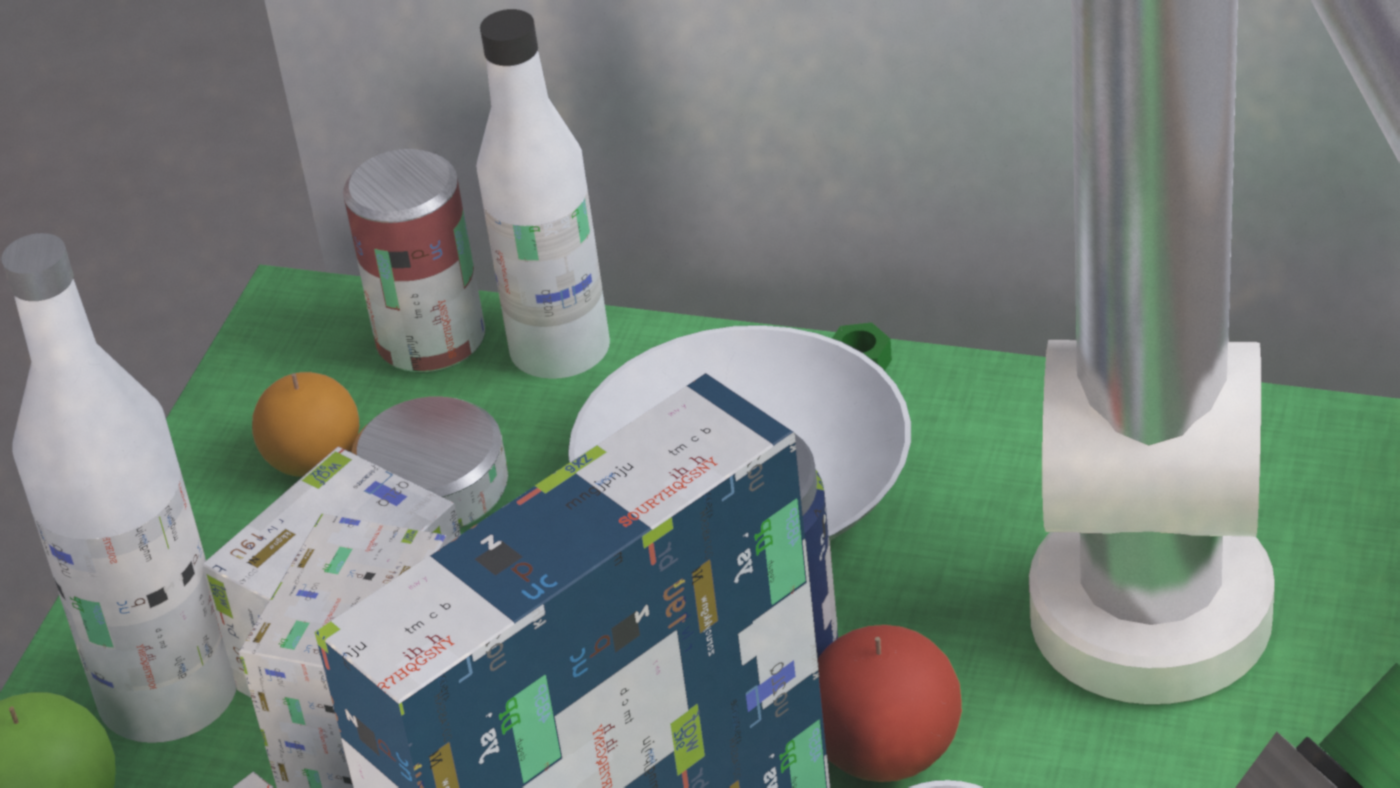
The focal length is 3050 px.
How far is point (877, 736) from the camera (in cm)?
148.8
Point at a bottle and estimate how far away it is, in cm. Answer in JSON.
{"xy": [537, 212], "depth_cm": 170.7}
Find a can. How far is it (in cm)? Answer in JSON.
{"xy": [415, 260], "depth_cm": 174.3}
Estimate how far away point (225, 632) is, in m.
1.591
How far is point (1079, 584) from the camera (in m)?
1.576
